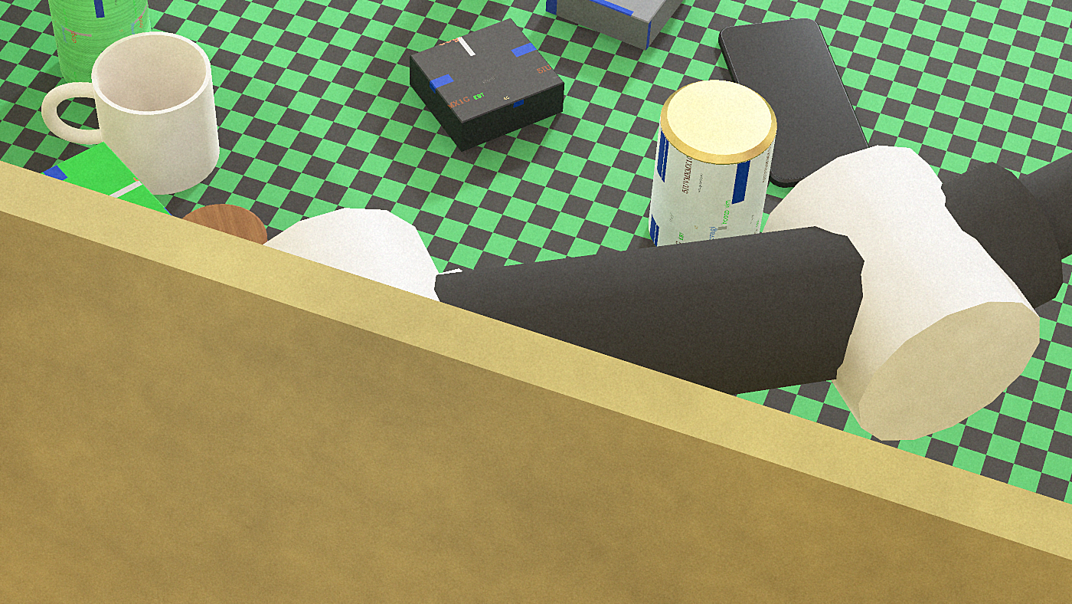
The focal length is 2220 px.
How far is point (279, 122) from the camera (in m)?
1.542
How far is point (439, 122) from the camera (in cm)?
154.4
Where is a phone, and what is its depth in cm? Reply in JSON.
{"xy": [795, 93], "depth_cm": 156.6}
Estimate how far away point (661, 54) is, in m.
1.599
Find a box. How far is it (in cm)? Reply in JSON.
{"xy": [486, 84], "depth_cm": 153.0}
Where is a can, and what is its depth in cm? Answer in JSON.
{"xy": [710, 163], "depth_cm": 138.5}
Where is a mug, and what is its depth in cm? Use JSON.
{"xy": [149, 84], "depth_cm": 151.8}
